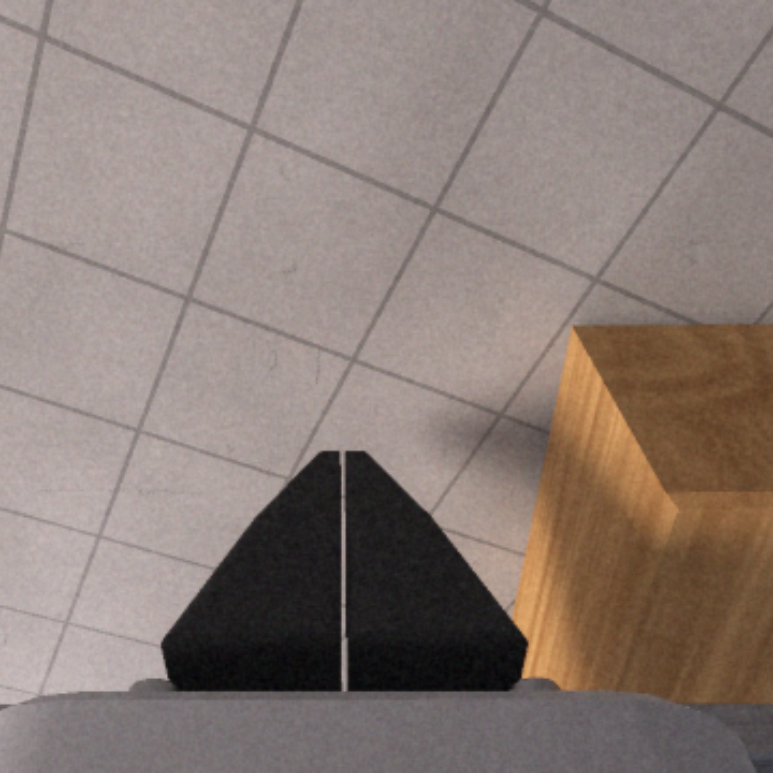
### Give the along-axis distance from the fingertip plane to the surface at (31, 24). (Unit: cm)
~1.2 centimetres.

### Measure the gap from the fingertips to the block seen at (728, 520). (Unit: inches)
~2.1 inches.

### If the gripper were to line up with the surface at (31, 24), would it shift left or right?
Left.

